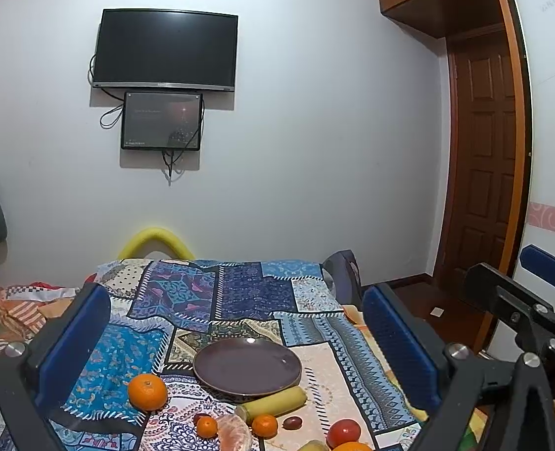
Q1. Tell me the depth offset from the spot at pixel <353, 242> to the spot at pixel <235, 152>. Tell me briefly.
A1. Looks like -0.42 m.

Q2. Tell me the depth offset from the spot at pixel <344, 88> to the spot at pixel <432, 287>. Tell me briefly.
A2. Looks like 0.56 m.

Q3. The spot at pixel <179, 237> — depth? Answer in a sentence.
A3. It's about 1.54 m away.

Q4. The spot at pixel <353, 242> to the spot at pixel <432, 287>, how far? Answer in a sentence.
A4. The distance is about 0.92 m.

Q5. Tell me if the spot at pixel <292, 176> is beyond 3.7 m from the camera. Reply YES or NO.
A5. NO

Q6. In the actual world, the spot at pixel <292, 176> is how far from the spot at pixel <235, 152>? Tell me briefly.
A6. Best guess: 0.36 m.

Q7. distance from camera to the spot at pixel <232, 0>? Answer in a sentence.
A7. I'd estimate 1.33 m.

